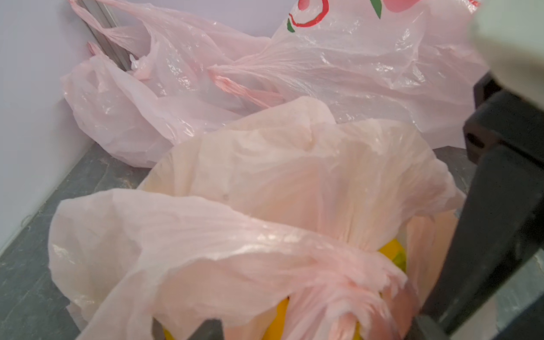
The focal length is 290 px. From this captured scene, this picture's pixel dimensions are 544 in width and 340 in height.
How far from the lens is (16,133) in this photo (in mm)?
471

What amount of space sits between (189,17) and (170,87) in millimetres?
153

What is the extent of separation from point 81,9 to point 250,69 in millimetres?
325

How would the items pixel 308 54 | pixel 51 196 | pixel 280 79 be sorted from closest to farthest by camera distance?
pixel 308 54 → pixel 280 79 → pixel 51 196

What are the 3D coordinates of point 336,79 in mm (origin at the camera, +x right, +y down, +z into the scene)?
(79, -101, 341)

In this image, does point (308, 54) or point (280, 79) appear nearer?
point (308, 54)

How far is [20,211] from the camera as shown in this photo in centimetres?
46.6

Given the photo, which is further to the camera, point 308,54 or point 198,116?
point 198,116

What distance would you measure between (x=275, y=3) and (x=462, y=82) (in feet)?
1.154

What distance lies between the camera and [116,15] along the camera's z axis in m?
0.550

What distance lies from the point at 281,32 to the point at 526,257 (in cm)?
33.4

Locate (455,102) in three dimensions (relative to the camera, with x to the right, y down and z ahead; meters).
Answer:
(0.204, -0.070, 0.297)

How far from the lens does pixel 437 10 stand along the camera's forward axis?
273 millimetres

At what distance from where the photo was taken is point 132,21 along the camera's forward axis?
54.6 centimetres

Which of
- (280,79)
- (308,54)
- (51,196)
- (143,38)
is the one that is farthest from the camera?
(143,38)

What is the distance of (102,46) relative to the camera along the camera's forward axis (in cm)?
59.0

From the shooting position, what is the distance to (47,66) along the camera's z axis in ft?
1.694

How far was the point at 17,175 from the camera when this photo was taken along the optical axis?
469 mm

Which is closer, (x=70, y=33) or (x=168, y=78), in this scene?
(x=168, y=78)

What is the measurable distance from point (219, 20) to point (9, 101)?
33.2cm

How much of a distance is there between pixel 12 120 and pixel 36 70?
0.085 metres

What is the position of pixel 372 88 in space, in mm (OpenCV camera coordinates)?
(119, -90, 329)

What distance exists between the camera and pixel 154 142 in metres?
0.378
